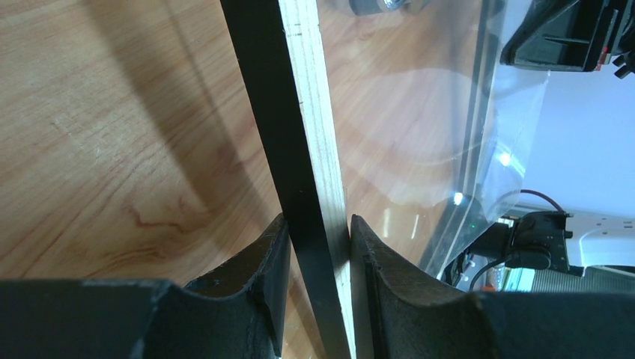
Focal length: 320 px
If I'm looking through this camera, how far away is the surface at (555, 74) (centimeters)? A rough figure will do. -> about 59 cm
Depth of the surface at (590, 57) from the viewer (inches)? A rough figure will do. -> about 11 in
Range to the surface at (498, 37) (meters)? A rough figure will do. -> about 0.35 m
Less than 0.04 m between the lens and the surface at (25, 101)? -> no
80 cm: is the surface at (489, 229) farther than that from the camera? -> no
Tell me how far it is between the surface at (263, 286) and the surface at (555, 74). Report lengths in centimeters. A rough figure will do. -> about 71 cm
